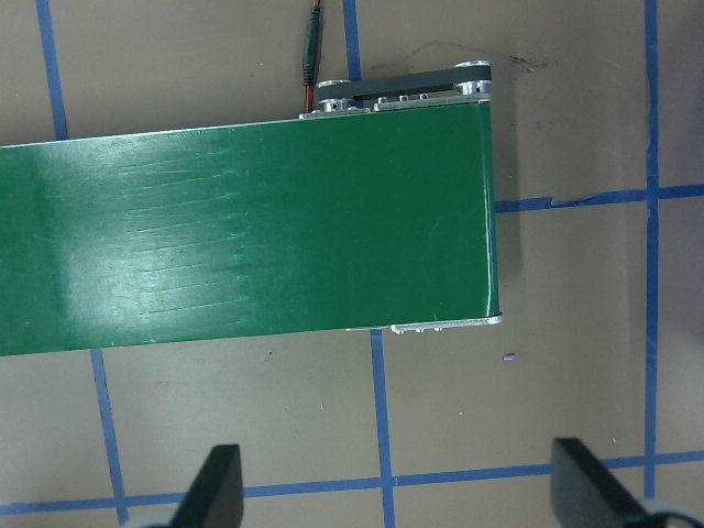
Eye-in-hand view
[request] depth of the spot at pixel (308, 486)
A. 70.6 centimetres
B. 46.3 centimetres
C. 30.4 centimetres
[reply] B
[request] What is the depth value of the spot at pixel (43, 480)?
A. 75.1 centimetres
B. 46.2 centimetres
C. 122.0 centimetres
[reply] B
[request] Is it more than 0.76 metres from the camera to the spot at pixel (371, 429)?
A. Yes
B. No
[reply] B
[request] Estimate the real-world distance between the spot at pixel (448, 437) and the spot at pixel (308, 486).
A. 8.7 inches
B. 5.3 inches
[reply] B
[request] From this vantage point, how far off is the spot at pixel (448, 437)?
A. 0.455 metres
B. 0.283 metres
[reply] A
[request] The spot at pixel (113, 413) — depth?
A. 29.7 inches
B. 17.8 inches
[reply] B
